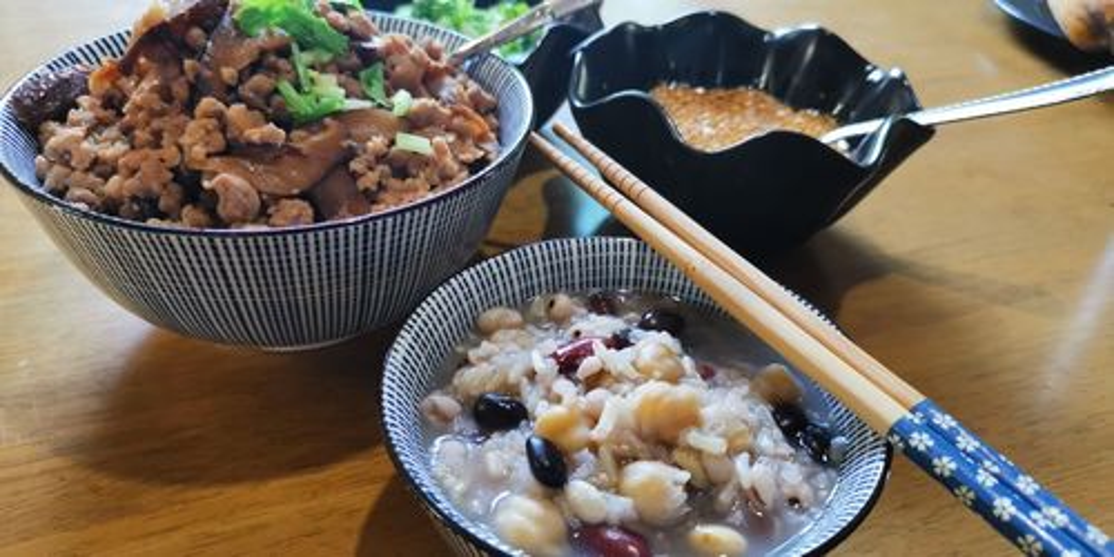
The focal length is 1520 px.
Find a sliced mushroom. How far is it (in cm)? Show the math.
Location: (288, 163)
Endpoints: (206, 170), (344, 150)
Size in the image = √((344 − 206)² + (170 − 150)²) = 139 px
Real size ≈ 3.8 cm
Depth = focal length × real size ÷ size in the image = 1520 × 3.8 ÷ 139 = 41.6 cm
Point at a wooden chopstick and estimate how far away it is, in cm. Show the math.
Location: (740, 299)
Endpoints: (531, 134), (896, 419)
Size in the image = √((896 − 531)² + (419 − 134)²) = 463 px
Real size ≈ 11.3 cm
Depth = focal length × real size ÷ size in the image = 1520 × 11.3 ÷ 463 = 37.1 cm
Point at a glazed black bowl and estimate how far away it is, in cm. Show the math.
Location: (751, 168)
Endpoints: (573, 83), (903, 159)
Size in the image = √((903 − 573)² + (159 − 83)²) = 339 px
Real size ≈ 10.6 cm
Depth = focal length × real size ÷ size in the image = 1520 × 10.6 ÷ 339 = 47.5 cm
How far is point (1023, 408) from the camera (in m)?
0.436
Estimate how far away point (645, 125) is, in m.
0.464
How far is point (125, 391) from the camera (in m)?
0.430
